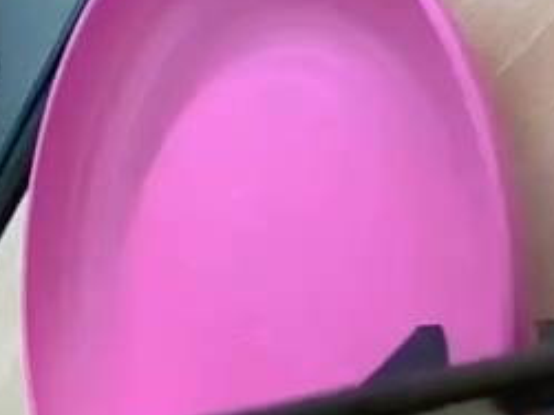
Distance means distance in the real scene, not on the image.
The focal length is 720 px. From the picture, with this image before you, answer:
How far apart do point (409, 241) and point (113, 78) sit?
0.140 metres

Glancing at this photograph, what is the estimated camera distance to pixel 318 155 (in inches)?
8.74

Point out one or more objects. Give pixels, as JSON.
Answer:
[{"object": "thin shelf rod", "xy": [367, 411]}]

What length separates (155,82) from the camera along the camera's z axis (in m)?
0.274

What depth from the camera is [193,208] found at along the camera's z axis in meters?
0.268

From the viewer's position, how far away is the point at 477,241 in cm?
16.8

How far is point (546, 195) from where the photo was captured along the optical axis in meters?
0.182

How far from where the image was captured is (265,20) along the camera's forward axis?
0.236 m

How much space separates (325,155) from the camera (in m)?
0.220

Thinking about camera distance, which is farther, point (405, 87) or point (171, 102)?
point (171, 102)

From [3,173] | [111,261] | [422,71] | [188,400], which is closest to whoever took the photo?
[422,71]

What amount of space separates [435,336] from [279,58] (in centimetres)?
15.5

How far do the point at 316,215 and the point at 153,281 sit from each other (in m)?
0.087

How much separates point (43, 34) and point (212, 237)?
296.6 cm

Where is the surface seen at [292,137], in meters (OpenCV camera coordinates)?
(0.006, -0.022, 0.231)

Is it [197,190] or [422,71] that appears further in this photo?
[197,190]

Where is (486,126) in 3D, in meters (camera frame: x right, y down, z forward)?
(0.042, -0.016, 0.141)

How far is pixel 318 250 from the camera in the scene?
22.1 cm
